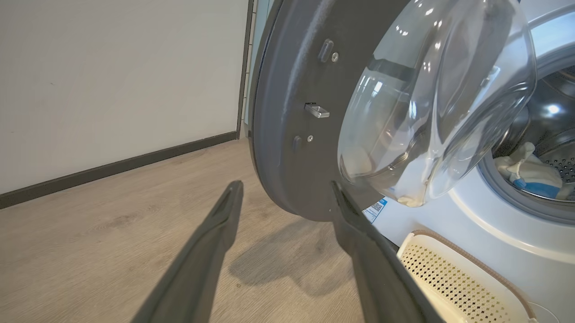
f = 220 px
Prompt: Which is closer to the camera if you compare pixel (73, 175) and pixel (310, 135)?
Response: Pixel (310, 135)

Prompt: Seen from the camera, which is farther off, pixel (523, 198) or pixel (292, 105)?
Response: Pixel (523, 198)

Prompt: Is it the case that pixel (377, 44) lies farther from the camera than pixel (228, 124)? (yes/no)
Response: No

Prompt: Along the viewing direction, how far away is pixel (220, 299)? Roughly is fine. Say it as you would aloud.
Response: Twenty inches

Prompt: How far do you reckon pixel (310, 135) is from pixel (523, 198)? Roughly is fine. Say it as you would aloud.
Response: Twenty-one inches

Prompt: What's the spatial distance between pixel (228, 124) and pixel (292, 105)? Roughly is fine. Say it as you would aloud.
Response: Thirty-four inches

